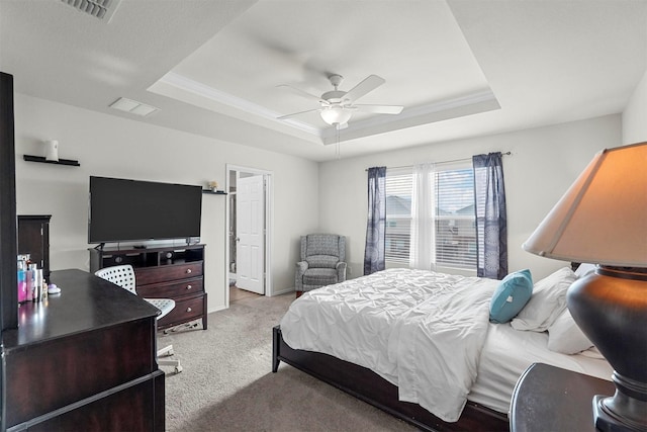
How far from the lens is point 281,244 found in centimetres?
541

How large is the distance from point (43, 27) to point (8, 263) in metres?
1.56

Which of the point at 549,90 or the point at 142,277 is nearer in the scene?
the point at 549,90

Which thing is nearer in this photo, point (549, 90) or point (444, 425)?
point (444, 425)

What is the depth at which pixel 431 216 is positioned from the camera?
4.63m

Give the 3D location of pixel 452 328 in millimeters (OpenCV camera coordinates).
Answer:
(812, 707, 1899)

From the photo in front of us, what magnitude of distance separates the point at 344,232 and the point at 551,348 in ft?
13.3

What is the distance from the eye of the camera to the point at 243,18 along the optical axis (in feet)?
6.86

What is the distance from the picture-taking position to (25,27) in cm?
184

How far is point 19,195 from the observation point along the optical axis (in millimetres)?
2807

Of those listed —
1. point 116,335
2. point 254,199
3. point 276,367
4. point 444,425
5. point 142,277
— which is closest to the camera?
point 116,335

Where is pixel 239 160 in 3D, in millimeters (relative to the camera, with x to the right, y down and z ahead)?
(-1299, -855, 4641)

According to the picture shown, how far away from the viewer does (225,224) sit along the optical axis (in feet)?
14.8

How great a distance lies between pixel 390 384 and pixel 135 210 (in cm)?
304

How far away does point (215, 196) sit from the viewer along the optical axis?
14.3 feet

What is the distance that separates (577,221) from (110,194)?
3672 millimetres

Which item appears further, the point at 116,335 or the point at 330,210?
the point at 330,210

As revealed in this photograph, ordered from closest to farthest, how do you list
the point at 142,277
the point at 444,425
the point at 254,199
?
the point at 444,425, the point at 142,277, the point at 254,199

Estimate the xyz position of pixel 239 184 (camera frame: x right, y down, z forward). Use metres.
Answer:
(-1.63, -0.61, 5.83)

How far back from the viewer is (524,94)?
9.16 feet

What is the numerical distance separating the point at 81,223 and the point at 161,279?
101 cm

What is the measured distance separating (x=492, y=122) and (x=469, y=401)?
3.11m

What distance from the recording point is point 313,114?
391 centimetres
